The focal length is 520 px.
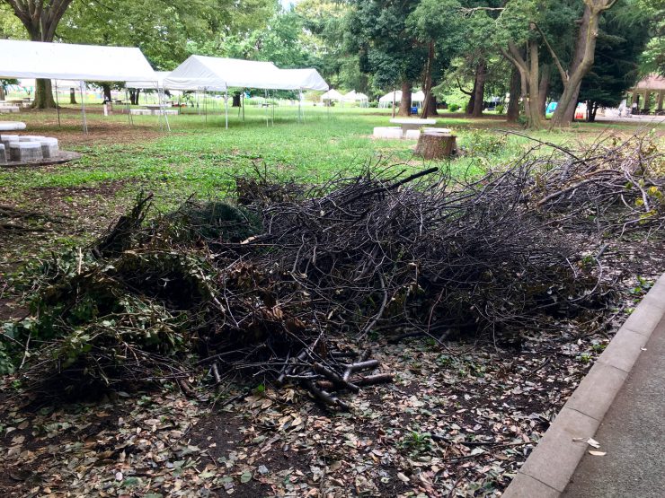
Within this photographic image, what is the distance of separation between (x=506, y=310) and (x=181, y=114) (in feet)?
110

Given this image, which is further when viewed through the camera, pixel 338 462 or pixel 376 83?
pixel 376 83

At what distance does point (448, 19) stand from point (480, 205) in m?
22.3

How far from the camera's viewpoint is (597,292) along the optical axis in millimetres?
4648

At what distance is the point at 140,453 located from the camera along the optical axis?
2.70m

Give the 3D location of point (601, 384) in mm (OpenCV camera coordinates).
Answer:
(1752, 883, 3414)

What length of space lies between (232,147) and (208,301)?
1224 centimetres

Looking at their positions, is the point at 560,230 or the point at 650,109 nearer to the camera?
the point at 560,230

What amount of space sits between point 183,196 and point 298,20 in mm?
50845

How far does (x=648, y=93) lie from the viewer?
53406 mm

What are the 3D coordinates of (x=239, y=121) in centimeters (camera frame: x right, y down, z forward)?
(-494, -678, 2788)

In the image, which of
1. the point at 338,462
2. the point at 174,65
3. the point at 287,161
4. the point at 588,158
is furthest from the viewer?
the point at 174,65

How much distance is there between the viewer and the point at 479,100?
42375mm

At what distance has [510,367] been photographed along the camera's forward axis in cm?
374

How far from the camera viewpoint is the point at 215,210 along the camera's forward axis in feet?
17.0

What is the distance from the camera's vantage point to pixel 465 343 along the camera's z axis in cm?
411

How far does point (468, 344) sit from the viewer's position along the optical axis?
4105 mm

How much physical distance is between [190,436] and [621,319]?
12.0 feet

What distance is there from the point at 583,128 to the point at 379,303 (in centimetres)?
2671

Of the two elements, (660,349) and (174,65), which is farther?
(174,65)

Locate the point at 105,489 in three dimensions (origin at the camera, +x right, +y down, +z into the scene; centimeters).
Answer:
(-106, 112, 244)

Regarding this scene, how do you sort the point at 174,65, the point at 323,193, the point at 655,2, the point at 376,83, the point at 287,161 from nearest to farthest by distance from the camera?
the point at 323,193 → the point at 287,161 → the point at 655,2 → the point at 376,83 → the point at 174,65

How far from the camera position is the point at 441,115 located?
44688mm
